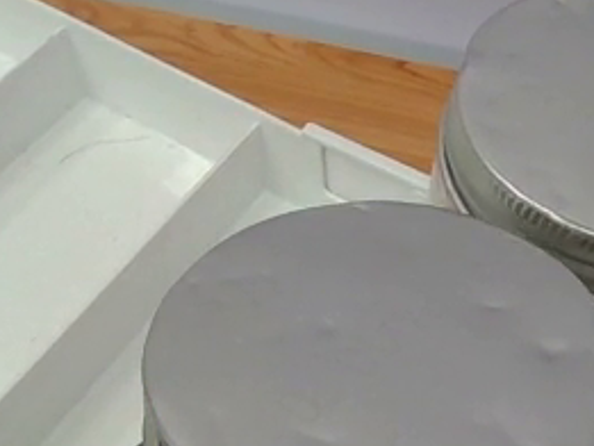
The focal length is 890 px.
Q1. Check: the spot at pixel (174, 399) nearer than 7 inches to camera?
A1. Yes.

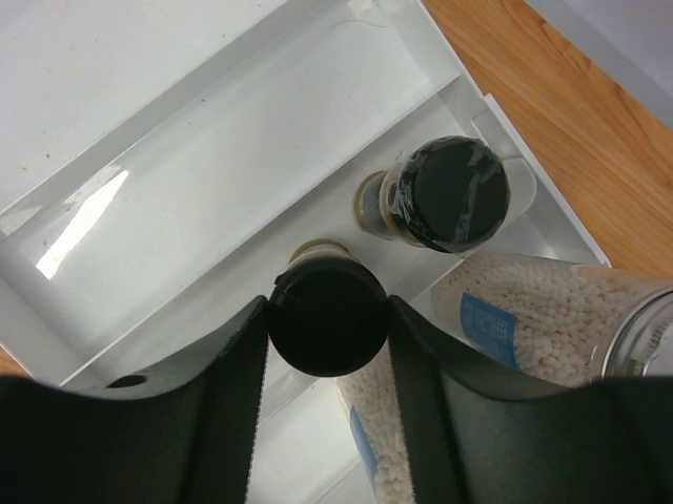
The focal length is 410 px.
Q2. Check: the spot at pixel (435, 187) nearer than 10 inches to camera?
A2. Yes.

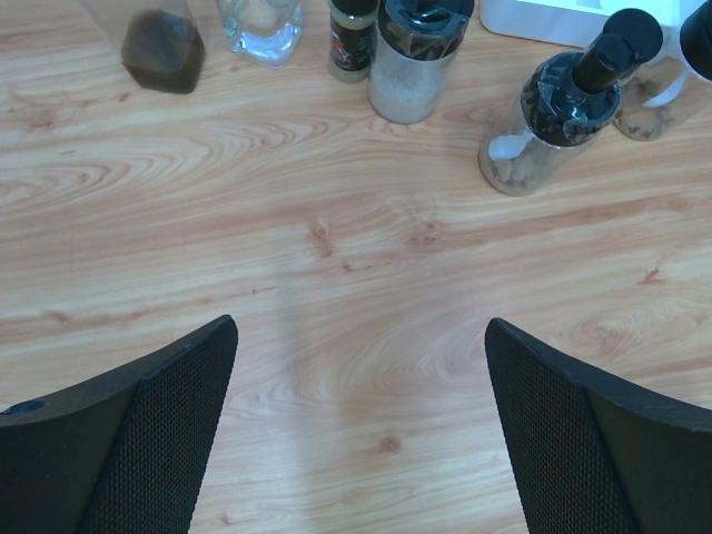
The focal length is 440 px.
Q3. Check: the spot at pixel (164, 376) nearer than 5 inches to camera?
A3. Yes.

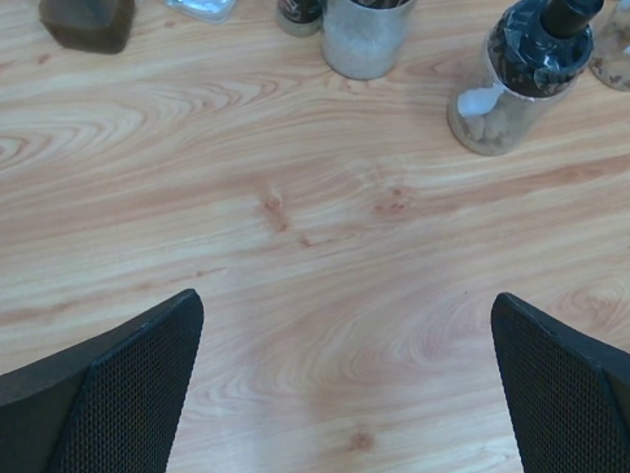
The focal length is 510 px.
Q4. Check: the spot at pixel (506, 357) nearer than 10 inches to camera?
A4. Yes.

